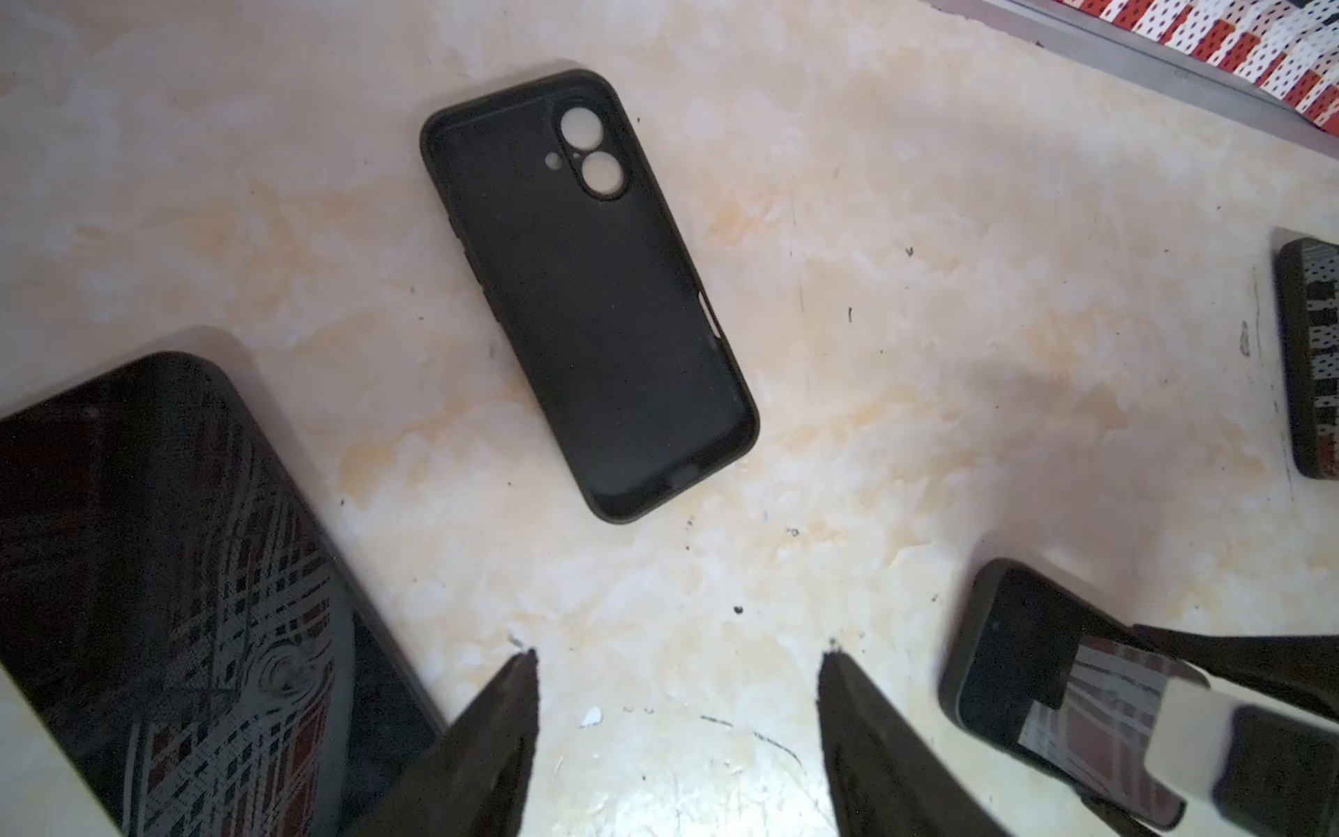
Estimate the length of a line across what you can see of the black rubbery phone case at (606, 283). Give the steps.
Real size ≈ 7.7 cm
Opposite edges: (503, 330), (685, 248)
Size in pixels = √((685 − 503)² + (330 − 248)²) = 200 px
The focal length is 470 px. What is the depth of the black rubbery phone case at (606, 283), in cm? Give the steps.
Depth = focal length × real size ÷ size in pixels = 470 × 7.7 ÷ 200 = 18.1 cm
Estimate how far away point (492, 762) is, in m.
0.07
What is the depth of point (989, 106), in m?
0.25
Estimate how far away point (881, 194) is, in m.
0.23
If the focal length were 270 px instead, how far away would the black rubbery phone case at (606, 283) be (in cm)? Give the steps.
Depth = focal length × real size ÷ size in pixels = 270 × 7.7 ÷ 200 = 10.4 cm
